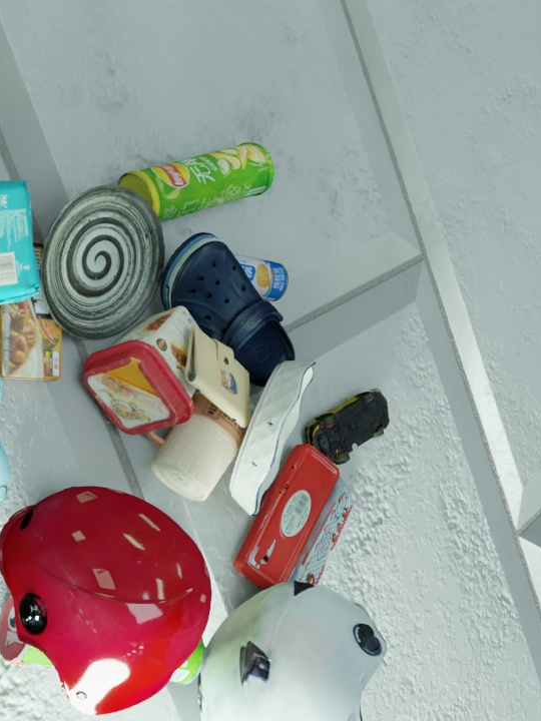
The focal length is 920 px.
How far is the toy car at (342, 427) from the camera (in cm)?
129.9
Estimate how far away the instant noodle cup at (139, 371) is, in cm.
107.2
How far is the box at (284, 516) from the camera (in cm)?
122.3
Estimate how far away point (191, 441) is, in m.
1.071
